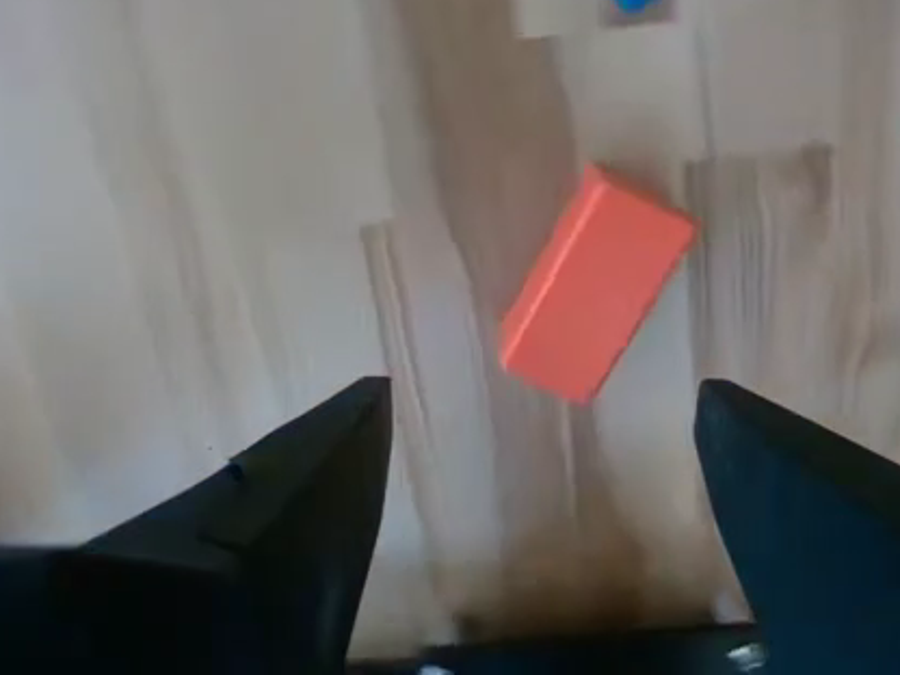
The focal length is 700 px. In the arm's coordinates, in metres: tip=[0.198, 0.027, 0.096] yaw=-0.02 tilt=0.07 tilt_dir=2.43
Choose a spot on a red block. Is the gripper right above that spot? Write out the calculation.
Red block: pixel (596, 284)
Going straight down, the gripper lands at: (549, 265)
Gap right in the image ~ 0.013 m
Gap up in the image ~ -0.005 m
Image right, in the arm's axes = (cos(yaw), sin(yaw)) = (cos(-0.02), sin(-0.02)) = (1.000, -0.020)
Image up, in the arm's axes = (-sin(yaw), cos(yaw)) = (0.020, 1.000)
Move = gap right * image right + gap up * image up = 0.013 * (1.000, -0.020) + (-0.005) * (0.020, 1.000) = (0.013, -0.005) m
New position = tip + move = (0.198, 0.027) + (0.013, -0.005) = (0.211, 0.022) m
Distance to move = sqrt(0.013**2 + (-0.005)**2) = 0.014 m
Lined up (within 0.02 m)? 0.014 < 0.02, so yes
